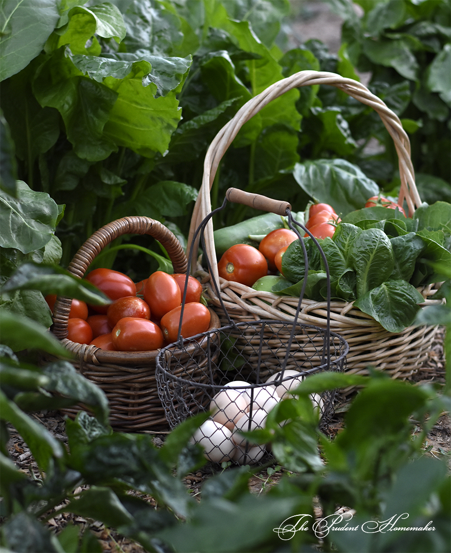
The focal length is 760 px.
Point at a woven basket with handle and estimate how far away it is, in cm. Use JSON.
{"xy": [314, 312], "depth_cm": 99.6}
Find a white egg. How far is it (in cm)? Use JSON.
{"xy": [215, 441], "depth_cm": 88.3}
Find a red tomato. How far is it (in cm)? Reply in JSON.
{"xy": [136, 335], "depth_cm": 96.4}
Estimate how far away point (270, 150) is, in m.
1.455
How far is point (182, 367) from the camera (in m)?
0.954
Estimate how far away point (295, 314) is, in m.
0.974
